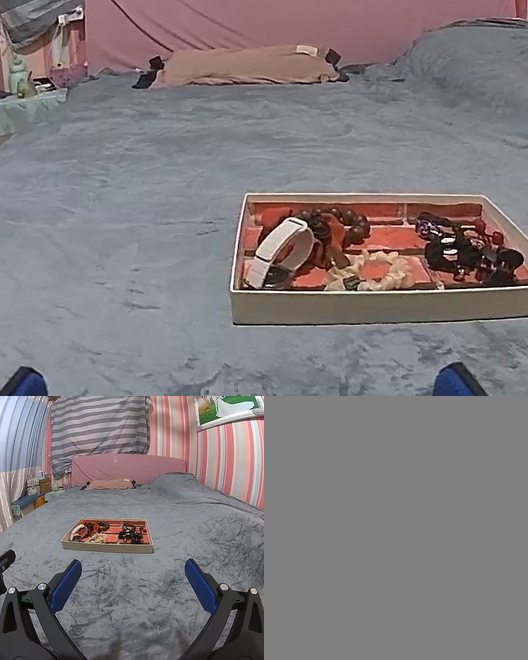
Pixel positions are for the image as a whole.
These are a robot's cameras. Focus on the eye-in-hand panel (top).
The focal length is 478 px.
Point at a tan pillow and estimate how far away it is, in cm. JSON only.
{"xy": [245, 66], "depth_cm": 179.2}
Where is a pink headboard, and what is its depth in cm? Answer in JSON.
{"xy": [299, 11], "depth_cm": 188.8}
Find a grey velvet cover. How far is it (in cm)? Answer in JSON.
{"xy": [120, 340], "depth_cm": 40.0}
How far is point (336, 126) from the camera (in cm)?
106.0
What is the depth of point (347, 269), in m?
0.448
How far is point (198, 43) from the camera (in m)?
1.943
